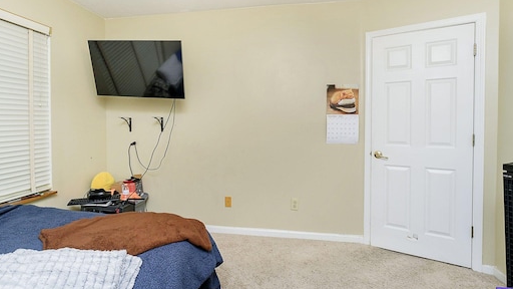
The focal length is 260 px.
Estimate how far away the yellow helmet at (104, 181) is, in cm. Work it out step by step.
Endpoints: (91, 181), (115, 181)
Actual size: about 26.1 cm
Size in pixels = 115 - 91 = 24 px
Depth = focal length * actual size / size in pixels = 260 * 26.1 / 24 = 282.8 cm
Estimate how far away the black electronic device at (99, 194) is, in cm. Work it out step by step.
Endpoints: (87, 194), (112, 194)
Actual size: about 25.4 cm
Size in pixels = 112 - 87 = 25 px
Depth = focal length * actual size / size in pixels = 260 * 25.4 / 25 = 264.2 cm
